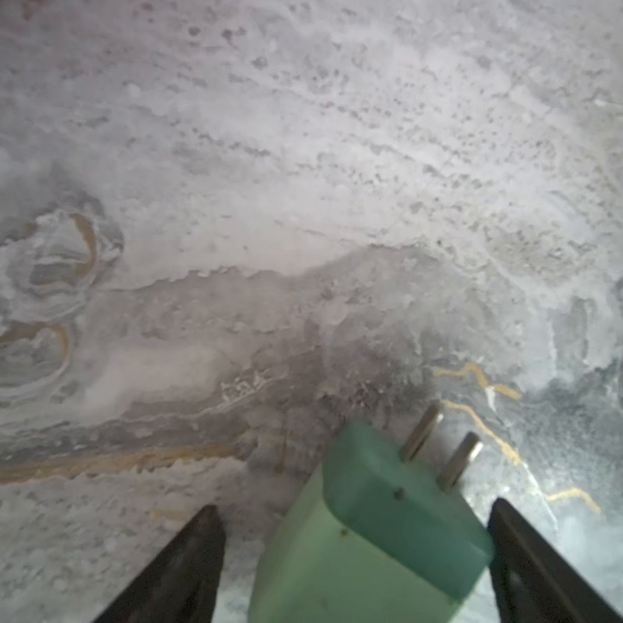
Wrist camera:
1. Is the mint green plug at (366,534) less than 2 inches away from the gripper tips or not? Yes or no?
Yes.
